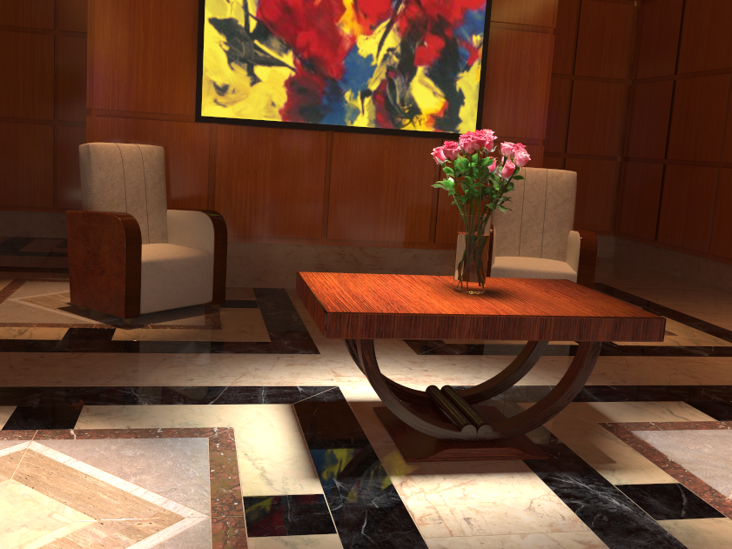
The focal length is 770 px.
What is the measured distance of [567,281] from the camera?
3.25 m

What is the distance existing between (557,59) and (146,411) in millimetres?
6291

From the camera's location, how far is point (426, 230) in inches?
221

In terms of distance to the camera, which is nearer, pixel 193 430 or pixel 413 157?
pixel 193 430

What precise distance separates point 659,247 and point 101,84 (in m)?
5.41

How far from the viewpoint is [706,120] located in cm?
688

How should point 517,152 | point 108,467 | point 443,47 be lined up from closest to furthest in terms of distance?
point 108,467
point 517,152
point 443,47

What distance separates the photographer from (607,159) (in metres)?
8.21

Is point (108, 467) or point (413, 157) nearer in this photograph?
point (108, 467)

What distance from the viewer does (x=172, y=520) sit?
212 cm

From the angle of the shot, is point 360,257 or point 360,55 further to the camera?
point 360,257

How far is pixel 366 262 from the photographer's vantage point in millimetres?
5589

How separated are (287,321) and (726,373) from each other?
2377 millimetres

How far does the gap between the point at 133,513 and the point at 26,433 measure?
72cm

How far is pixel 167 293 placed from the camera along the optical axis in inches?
170

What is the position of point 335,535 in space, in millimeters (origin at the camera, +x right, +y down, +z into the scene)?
(-83, 706, 2102)

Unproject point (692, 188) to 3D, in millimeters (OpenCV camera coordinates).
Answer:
(2973, -786, 7054)

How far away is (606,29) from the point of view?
26.0 ft

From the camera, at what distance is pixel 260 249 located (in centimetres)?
541

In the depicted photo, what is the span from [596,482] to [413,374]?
1209 mm

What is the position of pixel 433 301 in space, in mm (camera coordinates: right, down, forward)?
(229, 92, 2639)

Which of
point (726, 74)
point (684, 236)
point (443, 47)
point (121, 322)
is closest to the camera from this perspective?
point (121, 322)

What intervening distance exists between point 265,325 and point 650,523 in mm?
2538
